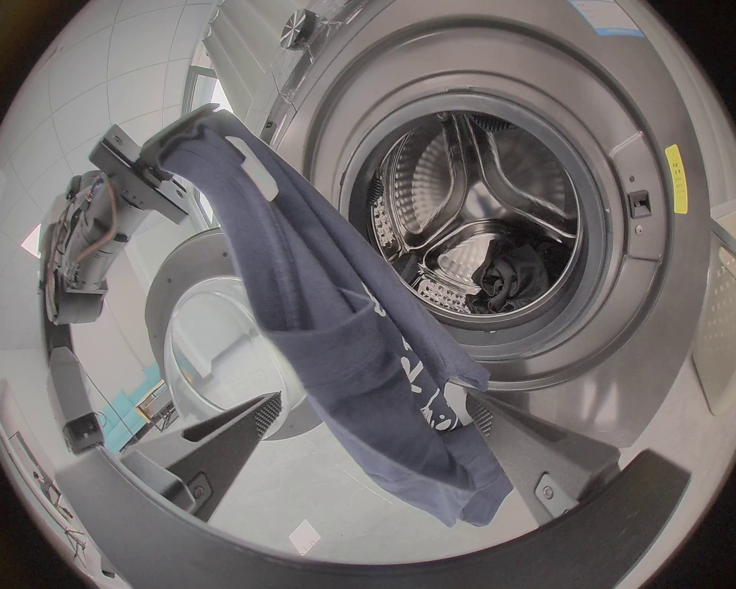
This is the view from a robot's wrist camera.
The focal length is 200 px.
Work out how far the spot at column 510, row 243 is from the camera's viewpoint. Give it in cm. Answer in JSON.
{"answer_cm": 34}
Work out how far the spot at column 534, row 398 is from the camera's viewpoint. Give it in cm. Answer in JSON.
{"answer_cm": 22}
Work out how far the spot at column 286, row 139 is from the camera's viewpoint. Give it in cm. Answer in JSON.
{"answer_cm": 23}
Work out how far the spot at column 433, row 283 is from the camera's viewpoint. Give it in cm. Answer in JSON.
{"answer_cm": 55}
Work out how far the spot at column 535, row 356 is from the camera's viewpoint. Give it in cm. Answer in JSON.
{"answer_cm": 20}
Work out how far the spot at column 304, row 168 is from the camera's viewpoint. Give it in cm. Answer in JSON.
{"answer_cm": 25}
